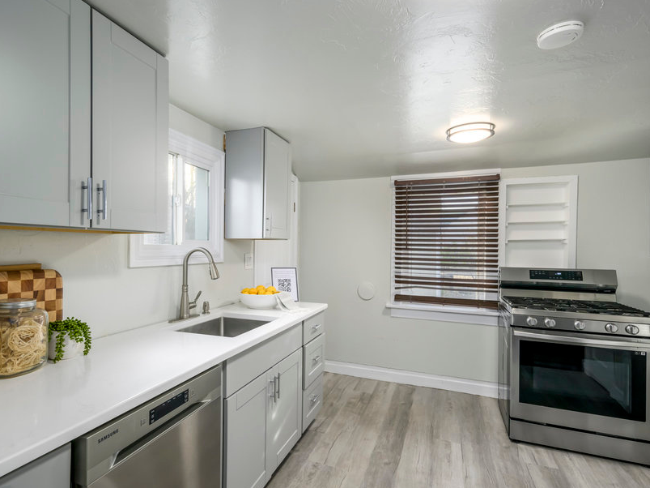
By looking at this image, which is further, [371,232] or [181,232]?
[371,232]

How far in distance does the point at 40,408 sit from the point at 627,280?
4.06 m

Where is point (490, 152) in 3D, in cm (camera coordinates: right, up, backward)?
(131, 72, -315)

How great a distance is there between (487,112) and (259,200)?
1502mm

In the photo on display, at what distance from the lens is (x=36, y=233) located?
1365 millimetres

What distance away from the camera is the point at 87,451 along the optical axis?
0.87m

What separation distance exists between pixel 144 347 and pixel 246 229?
1.22 meters

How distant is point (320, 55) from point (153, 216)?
99 centimetres

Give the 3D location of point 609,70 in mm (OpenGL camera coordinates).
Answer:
(1257, 768, -1818)

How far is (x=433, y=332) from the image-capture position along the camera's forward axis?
149 inches

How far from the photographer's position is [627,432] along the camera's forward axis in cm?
257

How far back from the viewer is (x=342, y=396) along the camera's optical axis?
3420 mm

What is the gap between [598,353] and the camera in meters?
2.63

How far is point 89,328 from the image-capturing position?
1538 millimetres

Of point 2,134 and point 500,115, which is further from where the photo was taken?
point 500,115

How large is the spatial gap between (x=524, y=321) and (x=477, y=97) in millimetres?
1597

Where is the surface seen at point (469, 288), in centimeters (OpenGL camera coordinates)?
(137, -44, -372)

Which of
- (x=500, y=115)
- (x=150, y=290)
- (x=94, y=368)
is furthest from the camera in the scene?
(x=500, y=115)

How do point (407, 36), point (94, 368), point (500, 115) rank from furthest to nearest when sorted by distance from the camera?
point (500, 115)
point (407, 36)
point (94, 368)

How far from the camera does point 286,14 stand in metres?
1.34

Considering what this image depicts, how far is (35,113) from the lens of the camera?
106cm

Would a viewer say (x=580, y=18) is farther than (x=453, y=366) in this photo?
No

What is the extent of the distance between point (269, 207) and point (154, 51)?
1.26 m
